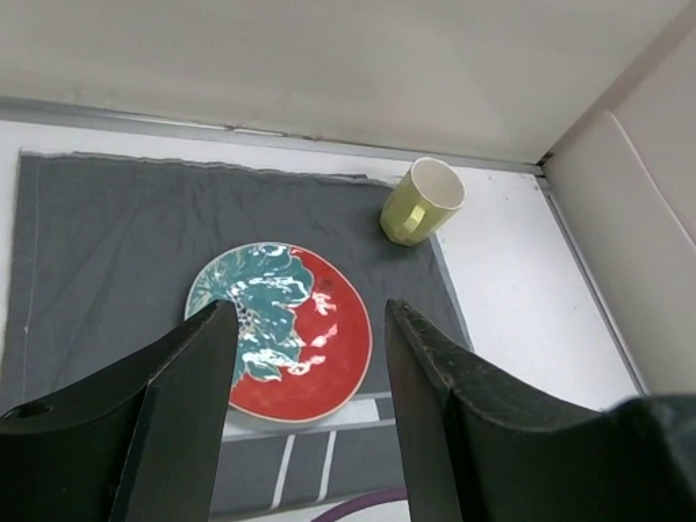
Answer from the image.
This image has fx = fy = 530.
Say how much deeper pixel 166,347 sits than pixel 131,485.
approx. 3.3 cm
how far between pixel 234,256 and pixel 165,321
approx. 10.9 cm
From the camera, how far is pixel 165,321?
approx. 55.5 cm
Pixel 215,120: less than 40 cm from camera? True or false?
false
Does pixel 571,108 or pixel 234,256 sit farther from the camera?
pixel 571,108
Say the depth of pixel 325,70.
approx. 71.1 cm
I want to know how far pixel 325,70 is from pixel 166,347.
approx. 66.6 cm
